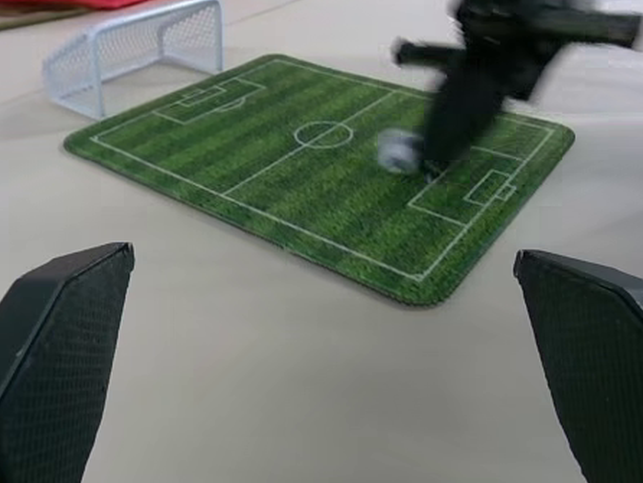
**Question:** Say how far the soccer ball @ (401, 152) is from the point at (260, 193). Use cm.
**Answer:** 7.6 cm.

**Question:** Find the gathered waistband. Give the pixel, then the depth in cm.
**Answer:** No gathered waistband in view, so I can't say.

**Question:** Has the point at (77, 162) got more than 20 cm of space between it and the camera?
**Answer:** Yes.

